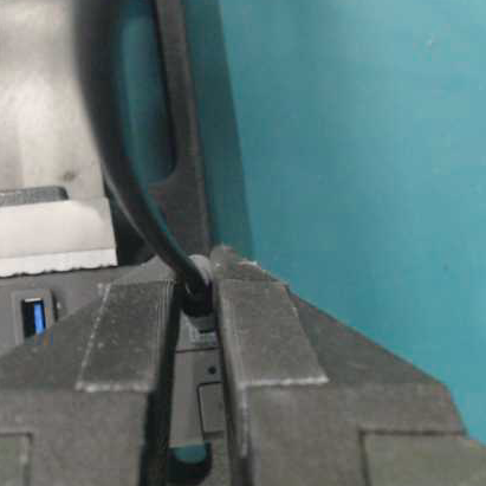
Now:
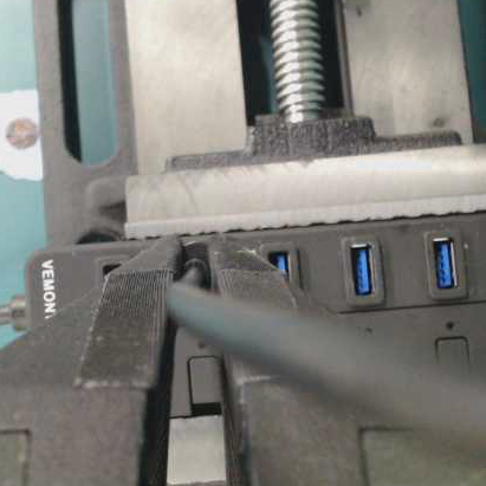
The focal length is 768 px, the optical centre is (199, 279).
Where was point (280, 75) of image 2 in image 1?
out of view
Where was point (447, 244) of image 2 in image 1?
[40, 304]
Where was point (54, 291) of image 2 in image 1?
out of view
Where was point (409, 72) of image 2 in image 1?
[39, 126]
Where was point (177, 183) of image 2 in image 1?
out of view
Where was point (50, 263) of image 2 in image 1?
out of view
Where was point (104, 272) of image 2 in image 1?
out of view
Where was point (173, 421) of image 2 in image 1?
out of view
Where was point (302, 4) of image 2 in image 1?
out of view
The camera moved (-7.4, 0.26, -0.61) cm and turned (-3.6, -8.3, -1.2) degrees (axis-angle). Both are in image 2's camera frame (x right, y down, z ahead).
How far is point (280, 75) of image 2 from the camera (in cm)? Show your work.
Match in image 1: out of view, so can't triangulate
Estimated depth ≈ 21.3 cm
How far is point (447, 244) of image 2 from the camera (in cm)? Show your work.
Match in image 1: (40, 304)
Lens distortion: small
Corrected for the turn = (40, 304) rotated by (3.6, 8.3, 1.2) degrees = (153, 254)
Shift in x = 153 - 447 = -294 px
Pixels from centre = 153 - 199 = -46 px
Depth = (focal length * move right - pixels from centre * move ahead) / shift = (768 * (-7.4) - (-46) * (-0.61)) / (-294) = (-5683.2 - 28.06) / (-294) = -5711.26 / (-294) = 19.4 cm
